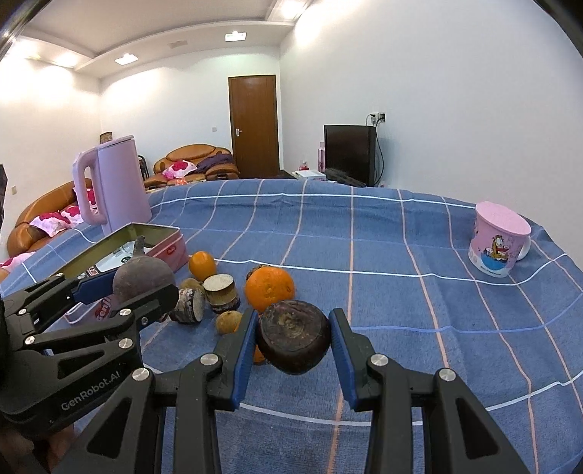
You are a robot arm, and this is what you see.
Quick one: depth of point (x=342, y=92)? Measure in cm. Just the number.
188.8
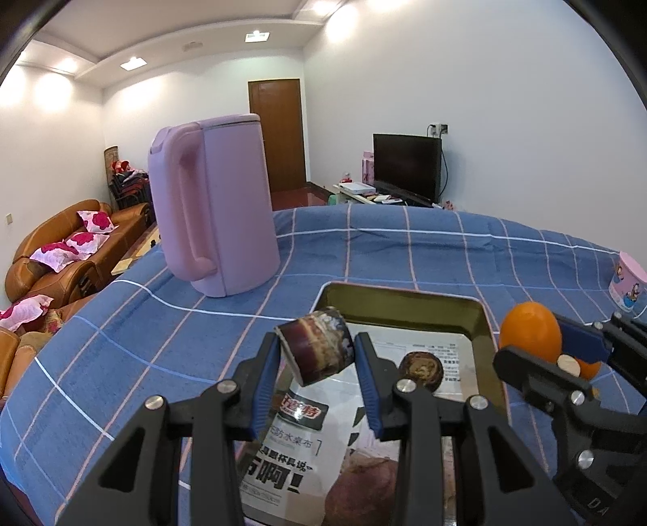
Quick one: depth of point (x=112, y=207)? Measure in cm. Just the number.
269.8
